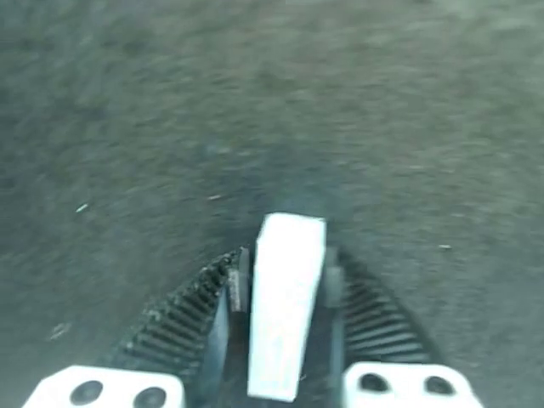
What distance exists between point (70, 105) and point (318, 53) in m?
0.073

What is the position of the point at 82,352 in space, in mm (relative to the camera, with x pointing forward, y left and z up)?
(162, 84, -62)

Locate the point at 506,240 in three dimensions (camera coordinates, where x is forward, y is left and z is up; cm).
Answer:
(12.5, -7.3, -1.2)

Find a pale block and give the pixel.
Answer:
(285, 323)

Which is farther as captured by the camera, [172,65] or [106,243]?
[106,243]

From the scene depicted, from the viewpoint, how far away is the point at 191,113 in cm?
11.2

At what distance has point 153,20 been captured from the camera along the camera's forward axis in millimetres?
102

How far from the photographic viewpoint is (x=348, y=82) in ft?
0.347

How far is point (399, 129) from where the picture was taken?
110 mm

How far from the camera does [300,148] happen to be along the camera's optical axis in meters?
0.116

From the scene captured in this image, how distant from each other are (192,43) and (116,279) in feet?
0.291

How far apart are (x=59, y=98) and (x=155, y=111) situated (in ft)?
0.091

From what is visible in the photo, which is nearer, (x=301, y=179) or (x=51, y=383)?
(x=51, y=383)

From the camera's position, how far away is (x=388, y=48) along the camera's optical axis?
0.102m

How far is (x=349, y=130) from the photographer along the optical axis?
0.366 feet

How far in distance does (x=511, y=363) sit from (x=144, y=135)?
0.162 meters

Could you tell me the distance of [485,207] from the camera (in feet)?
0.391

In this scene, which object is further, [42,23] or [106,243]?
[106,243]
